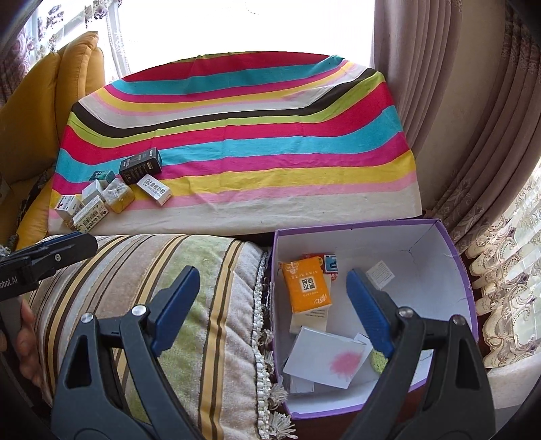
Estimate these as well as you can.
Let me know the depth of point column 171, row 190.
Approximately 0.328 m.

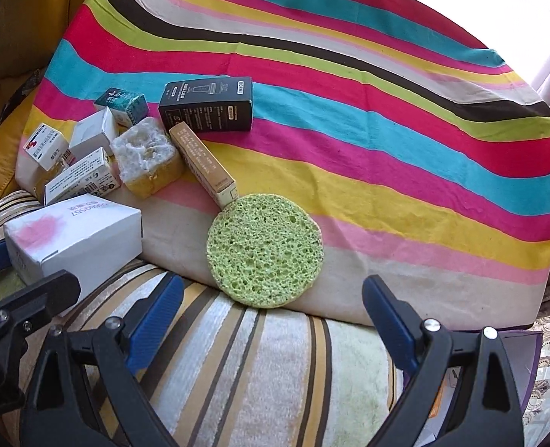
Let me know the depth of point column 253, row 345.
Approximately 0.110 m.

